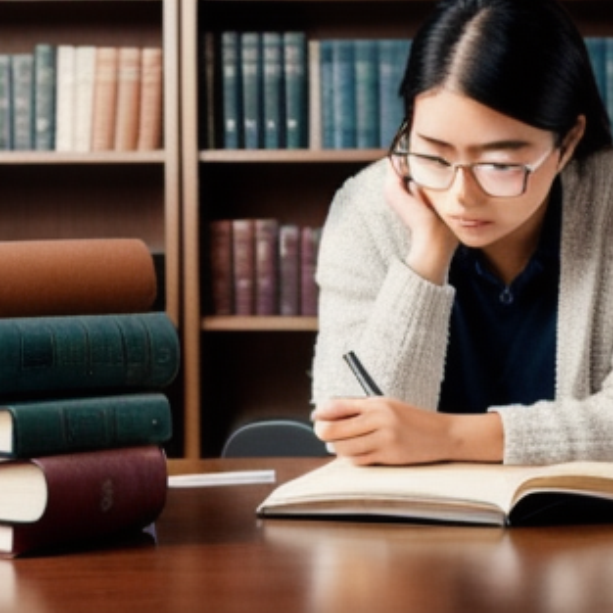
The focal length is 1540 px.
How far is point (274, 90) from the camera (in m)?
3.230
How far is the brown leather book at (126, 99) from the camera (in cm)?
322.5
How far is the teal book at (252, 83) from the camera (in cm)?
323.0
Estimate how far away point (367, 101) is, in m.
3.236
